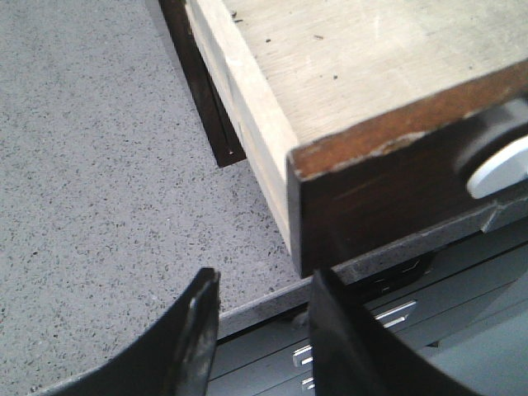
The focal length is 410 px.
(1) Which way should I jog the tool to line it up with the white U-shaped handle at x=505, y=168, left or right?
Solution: right
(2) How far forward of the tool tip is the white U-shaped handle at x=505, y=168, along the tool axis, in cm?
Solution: 0.9
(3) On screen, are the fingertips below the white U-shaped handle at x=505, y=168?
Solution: yes
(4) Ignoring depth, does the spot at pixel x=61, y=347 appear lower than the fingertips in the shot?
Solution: yes
